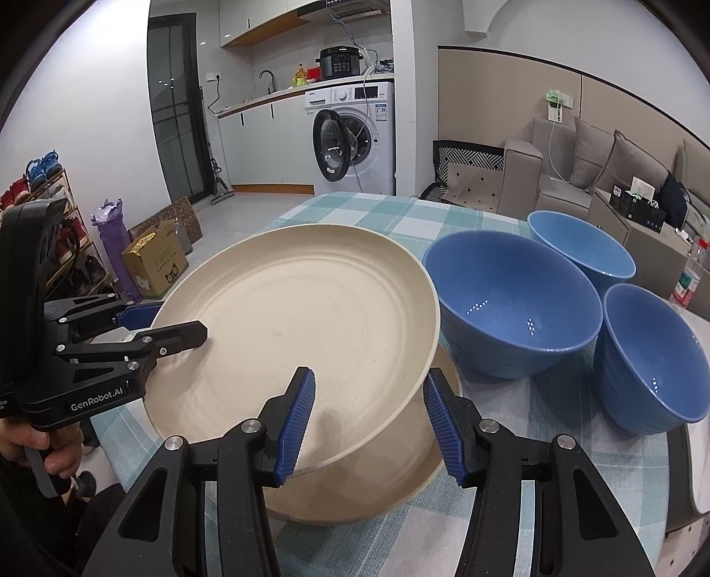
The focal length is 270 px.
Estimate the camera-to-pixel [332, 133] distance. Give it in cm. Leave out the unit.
144

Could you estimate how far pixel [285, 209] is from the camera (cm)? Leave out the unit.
184

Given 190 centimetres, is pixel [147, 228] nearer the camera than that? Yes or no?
yes

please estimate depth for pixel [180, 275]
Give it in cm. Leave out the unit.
123

